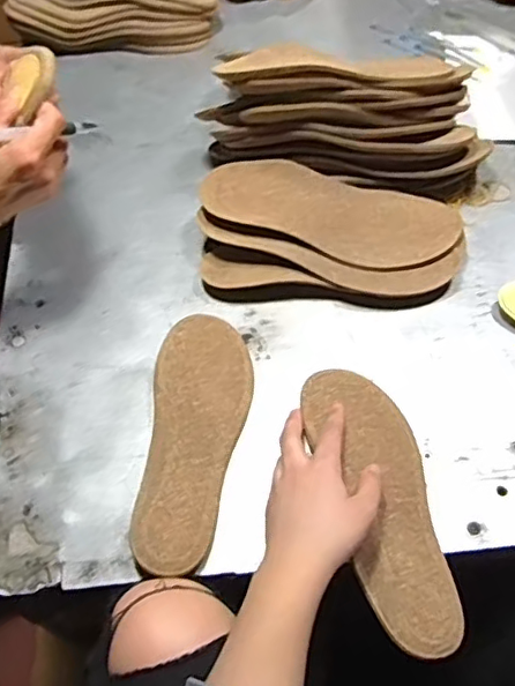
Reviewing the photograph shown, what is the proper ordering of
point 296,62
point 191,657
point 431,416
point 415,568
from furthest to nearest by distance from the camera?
point 296,62 > point 431,416 > point 415,568 > point 191,657

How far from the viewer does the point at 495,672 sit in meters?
0.564

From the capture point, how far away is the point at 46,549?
534 mm

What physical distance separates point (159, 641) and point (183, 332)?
0.288 m

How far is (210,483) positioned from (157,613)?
0.119m

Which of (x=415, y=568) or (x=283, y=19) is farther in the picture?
(x=283, y=19)

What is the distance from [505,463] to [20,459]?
16.61 inches

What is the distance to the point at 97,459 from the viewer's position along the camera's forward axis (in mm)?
583

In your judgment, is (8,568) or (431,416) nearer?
(8,568)

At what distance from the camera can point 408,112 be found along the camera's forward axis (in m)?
0.696

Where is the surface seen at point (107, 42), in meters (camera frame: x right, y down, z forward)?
(-0.200, -0.401, 0.911)

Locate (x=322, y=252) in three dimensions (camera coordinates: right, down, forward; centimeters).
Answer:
(6.4, -8.9, 65.5)

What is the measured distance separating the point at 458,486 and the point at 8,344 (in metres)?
0.447

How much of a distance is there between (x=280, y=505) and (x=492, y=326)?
292mm

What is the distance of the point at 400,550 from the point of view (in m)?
0.499

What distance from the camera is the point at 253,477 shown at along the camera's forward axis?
0.549 meters

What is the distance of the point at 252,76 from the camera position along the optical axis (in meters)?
0.654

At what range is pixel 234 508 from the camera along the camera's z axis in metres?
0.537

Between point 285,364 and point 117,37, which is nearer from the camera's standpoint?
point 285,364

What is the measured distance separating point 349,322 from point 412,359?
70mm

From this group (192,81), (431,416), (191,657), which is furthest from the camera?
(192,81)

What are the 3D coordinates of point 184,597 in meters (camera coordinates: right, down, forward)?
(-0.054, 0.188, 0.477)

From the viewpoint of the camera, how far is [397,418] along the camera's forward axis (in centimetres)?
57.2
